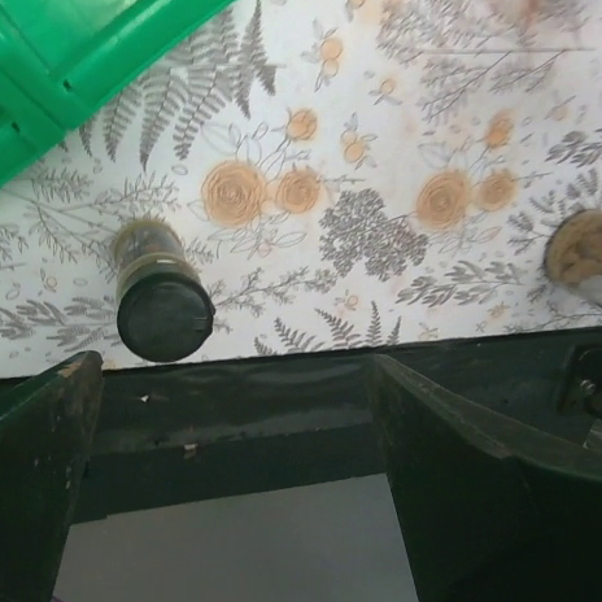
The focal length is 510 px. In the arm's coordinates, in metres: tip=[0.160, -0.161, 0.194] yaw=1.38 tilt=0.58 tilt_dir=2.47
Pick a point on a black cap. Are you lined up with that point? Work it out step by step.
Black cap: pixel (165, 312)
Spot straight below the gripper: (187, 290)
Error right in the picture: about -0.010 m
Error up in the picture: about -0.008 m
Picture right, in the arm's axes = (cos(yaw), sin(yaw)) = (cos(1.38), sin(1.38)) = (0.190, 0.982)
Picture up, in the arm's axes = (-sin(yaw), cos(yaw)) = (-0.982, 0.190)
Move = error right * picture right + error up * picture up = -0.010 * (0.190, 0.982) + (-0.008) * (-0.982, 0.190) = (0.006, -0.011) m
Goal = tip + move = (0.160, -0.161) + (0.006, -0.011) = (0.166, -0.172) m
Distance to move = sqrt(0.006^2 + (-0.011)^2) = 0.013 m
Lined up (within 0.02 m)? 0.013 < 0.02, so yes
